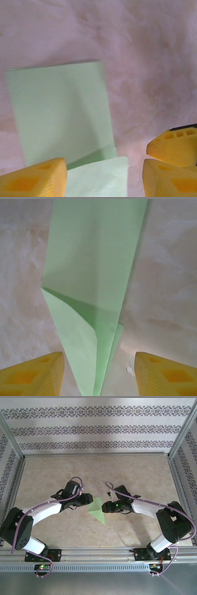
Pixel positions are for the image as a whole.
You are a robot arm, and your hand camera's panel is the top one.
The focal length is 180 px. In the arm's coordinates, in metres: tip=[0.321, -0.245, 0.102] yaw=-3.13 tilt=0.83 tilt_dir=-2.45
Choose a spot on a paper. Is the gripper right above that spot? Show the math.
Paper: at (60, 114)
Where the gripper would land: (41, 141)
Error right in the image ≈ 0.018 m
Error up in the image ≈ 0.024 m
Image right, in the arm's axes = (cos(yaw), sin(yaw)) = (cos(-3.13), sin(-3.13)) = (-1.000, -0.012)
Image up, in the arm's axes = (-sin(yaw), cos(yaw)) = (0.012, -1.000)
Move = error right · image right + error up · image up = 0.018 · (-1.000, -0.012) + 0.024 · (0.012, -1.000) = (-0.018, -0.024) m
Goal = tip + move = (0.321, -0.245) + (-0.018, -0.024) = (0.303, -0.269) m
Distance to move = √((-0.018)² + (-0.024)²) = 0.030 m
Lined up (within 0.02 m)? 0.030 ≥ 0.02, so no
